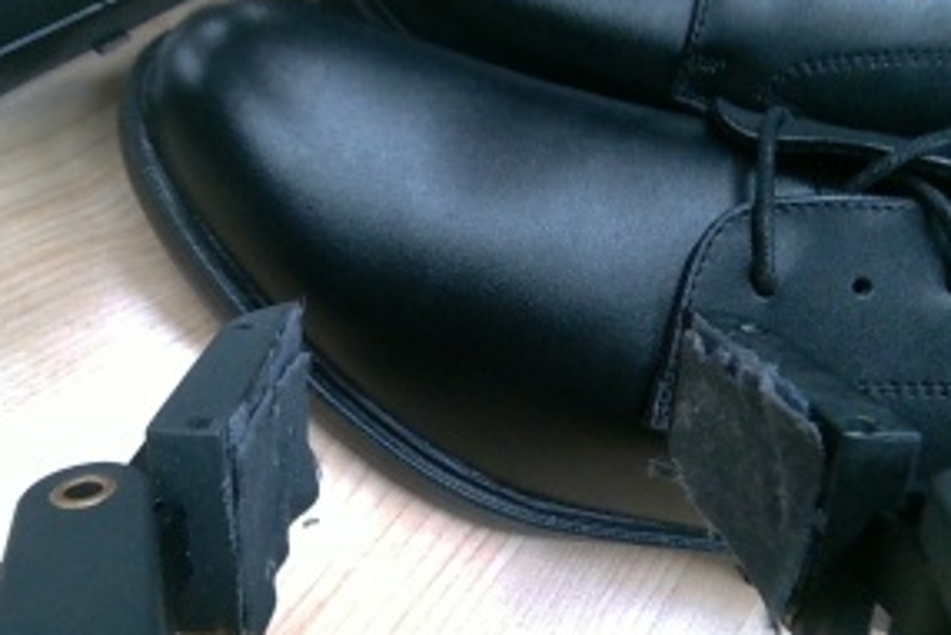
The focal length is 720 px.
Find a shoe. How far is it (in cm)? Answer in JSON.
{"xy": [503, 221], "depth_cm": 15.1}
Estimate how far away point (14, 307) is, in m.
0.165
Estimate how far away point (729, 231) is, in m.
0.144
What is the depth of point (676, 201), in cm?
15.1
